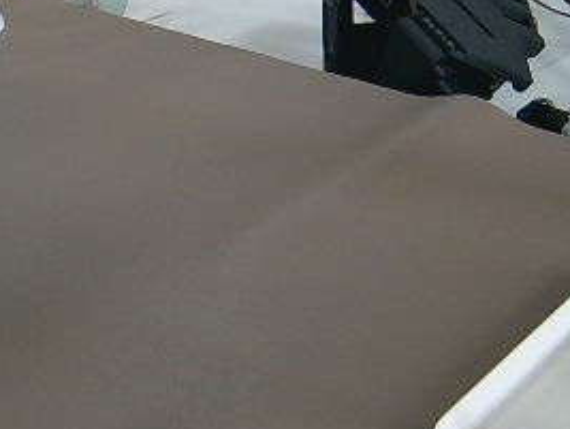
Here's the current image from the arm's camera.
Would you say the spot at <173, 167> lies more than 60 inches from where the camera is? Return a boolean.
False
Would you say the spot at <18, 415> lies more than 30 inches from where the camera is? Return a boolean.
False
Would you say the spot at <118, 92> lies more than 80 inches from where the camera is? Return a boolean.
False
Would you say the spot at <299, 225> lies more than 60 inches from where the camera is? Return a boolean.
False
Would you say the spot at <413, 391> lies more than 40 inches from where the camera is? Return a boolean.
False
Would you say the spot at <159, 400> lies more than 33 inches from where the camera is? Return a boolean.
False
